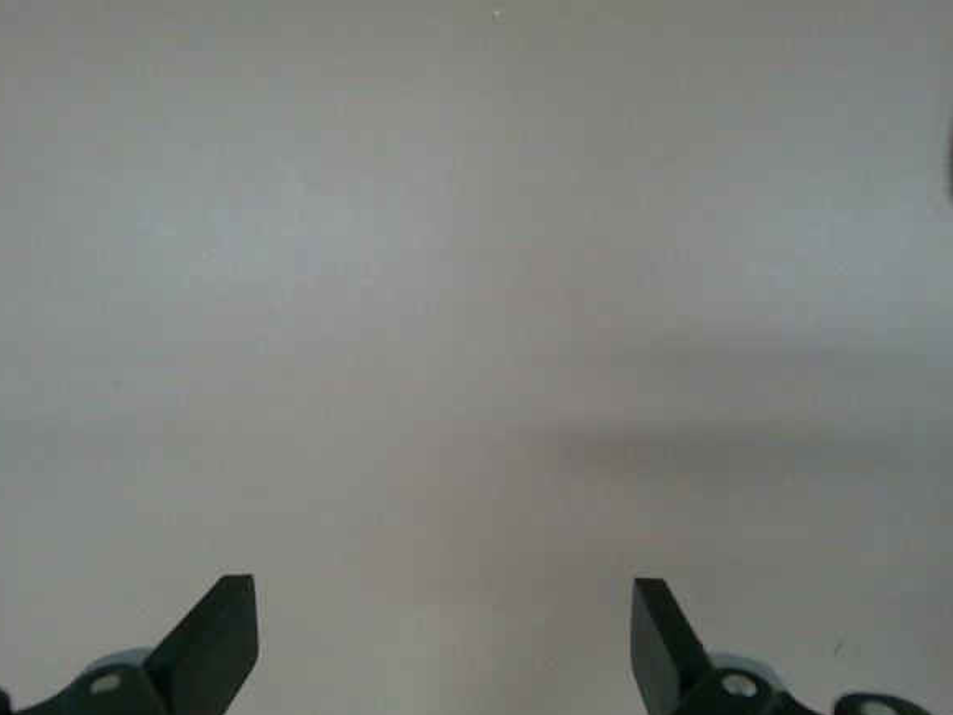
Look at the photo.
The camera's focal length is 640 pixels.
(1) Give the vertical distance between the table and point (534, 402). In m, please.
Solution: 0.000
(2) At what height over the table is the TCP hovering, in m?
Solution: 0.441
